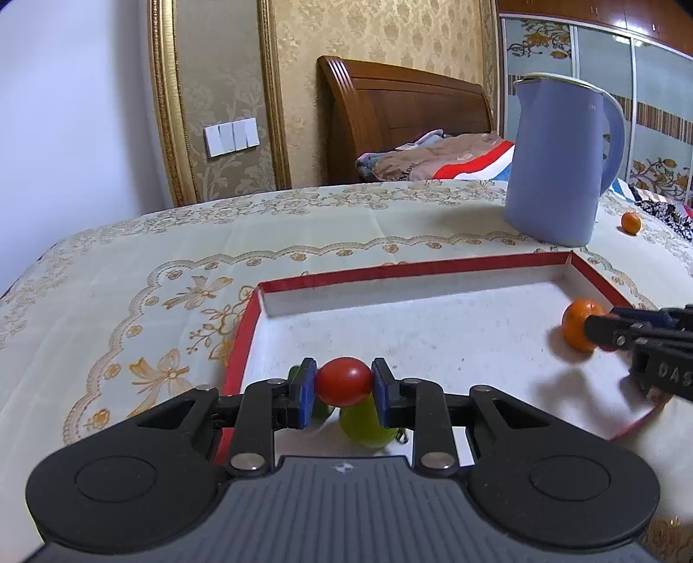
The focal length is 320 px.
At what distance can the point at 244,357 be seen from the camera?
206 millimetres

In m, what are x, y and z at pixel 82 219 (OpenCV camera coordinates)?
(-0.691, -0.180, 0.637)

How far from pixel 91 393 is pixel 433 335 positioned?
288 millimetres

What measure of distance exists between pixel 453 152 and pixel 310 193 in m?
0.926

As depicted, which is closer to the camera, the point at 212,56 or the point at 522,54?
the point at 212,56

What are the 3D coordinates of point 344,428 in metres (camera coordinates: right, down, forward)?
(0.000, 0.071, 0.153)

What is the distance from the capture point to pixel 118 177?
2.254 ft

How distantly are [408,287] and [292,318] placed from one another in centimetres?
10.1

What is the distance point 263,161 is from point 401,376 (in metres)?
0.913

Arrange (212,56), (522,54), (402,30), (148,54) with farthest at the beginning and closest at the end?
(522,54) → (402,30) → (212,56) → (148,54)

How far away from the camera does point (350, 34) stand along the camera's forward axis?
3.455ft

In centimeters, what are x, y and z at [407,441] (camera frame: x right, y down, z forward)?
(3.6, 8.6, 16.5)

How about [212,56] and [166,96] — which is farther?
[212,56]

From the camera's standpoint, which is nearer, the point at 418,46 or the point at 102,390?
the point at 102,390

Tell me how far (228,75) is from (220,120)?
142mm

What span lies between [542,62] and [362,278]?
145.53 inches

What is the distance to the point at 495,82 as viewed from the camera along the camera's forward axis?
2289 millimetres

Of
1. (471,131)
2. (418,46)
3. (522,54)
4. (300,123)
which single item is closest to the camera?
(300,123)

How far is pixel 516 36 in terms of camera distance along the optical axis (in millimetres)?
2295

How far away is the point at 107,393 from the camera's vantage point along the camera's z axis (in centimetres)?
20.1

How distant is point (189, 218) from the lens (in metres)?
0.512

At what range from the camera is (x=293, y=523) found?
4.4cm

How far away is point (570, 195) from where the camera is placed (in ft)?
1.117
